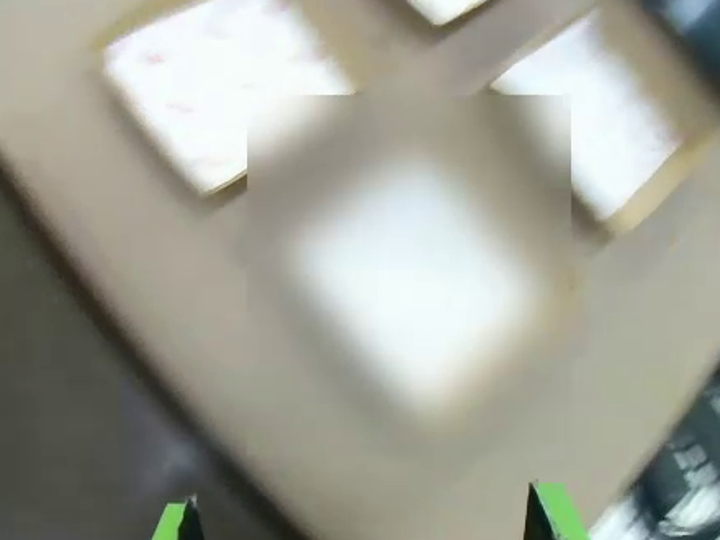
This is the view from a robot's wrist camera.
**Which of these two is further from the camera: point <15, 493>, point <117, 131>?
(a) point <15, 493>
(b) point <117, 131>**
b

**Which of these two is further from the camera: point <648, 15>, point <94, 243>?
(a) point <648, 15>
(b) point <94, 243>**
a

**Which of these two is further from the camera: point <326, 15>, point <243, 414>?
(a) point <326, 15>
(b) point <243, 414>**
a

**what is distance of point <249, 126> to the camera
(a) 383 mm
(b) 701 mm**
a

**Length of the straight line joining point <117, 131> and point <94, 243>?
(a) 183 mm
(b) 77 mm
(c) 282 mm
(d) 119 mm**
b

